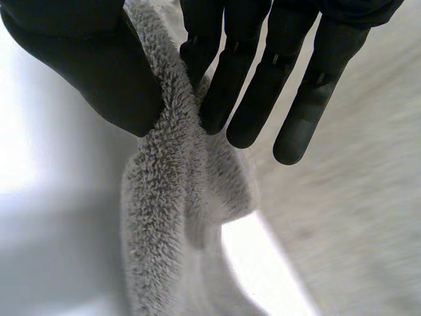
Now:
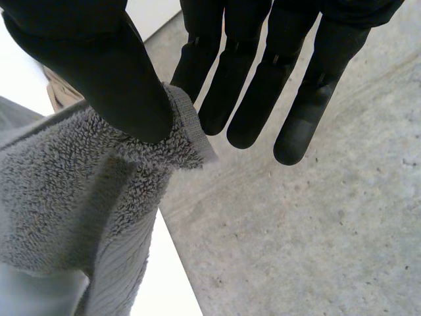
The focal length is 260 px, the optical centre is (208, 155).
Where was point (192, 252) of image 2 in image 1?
[274, 202]
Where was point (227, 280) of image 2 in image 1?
[319, 228]
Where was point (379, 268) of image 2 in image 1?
out of view
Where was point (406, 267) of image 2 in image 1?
out of view
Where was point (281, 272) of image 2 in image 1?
[388, 215]
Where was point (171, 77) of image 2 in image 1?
hidden
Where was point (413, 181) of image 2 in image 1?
out of view
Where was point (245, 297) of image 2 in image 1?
[343, 245]
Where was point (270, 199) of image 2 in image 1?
[368, 135]
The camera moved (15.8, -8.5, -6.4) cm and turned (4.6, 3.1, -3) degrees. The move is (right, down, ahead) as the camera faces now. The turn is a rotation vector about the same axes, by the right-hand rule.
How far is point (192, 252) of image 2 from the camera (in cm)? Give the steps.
In image 1: (274, 202)
Lens distortion: small
Without the rotation = (274, 202) rotated by (-4.6, -3.1, 3) degrees = (257, 226)
Shift in x = 257 - 192 = 65 px
Pixels from centre = 257 - 208 = 49 px
Depth = (focal length * move right - pixels from centre * move ahead) / shift = (260 * 15.8 - 49 * (-6.4)) / 65 = (4108 - (-313.6)) / 65 = 4421.6 / 65 = 68.0 cm
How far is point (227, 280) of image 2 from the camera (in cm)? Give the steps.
In image 1: (319, 228)
Lens distortion: small
Without the rotation = (319, 228) rotated by (-4.6, -3.1, 3) degrees = (301, 255)
Shift in x = 301 - 227 = 74 px
Pixels from centre = 301 - 208 = 93 px
Depth = (focal length * move right - pixels from centre * move ahead) / shift = (260 * 15.8 - 93 * (-6.4)) / 74 = (4108 - (-595.2)) / 74 = 4703.2 / 74 = 63.6 cm
